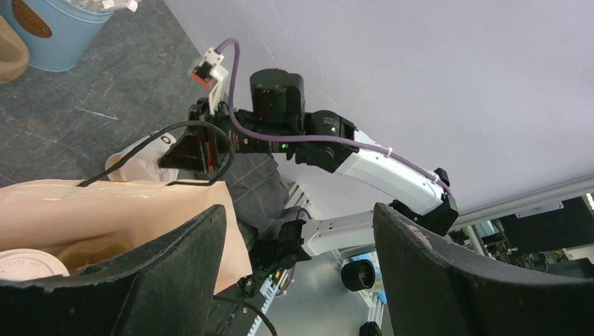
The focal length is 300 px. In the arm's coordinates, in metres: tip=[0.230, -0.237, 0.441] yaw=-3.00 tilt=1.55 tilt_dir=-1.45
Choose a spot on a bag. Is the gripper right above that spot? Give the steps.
Bag: pixel (56, 213)
Where the gripper would land: (32, 325)
Gap right in the picture ≈ -0.058 m, ignoring height (the point only appears right of the landing spot because of the viewpoint)
Gap up in the picture ≈ 0.064 m
Picture right, in the arm's axes = (cos(yaw), sin(yaw)) = (cos(-3.00), sin(-3.00)) = (-0.990, -0.141)
Picture up, in the arm's axes = (-sin(yaw), cos(yaw)) = (0.141, -0.990)
Move = gap right * picture right + gap up * picture up = -0.058 * (-0.990, -0.141) + 0.064 * (0.141, -0.990) = (0.066, -0.055) m
Goal = tip + move = (0.230, -0.237) + (0.066, -0.055) = (0.296, -0.292) m
Distance to move = sqrt(0.066^2 + (-0.055)^2) = 0.086 m
Lined up (within 0.02 m)? 0.086 >= 0.02, so no
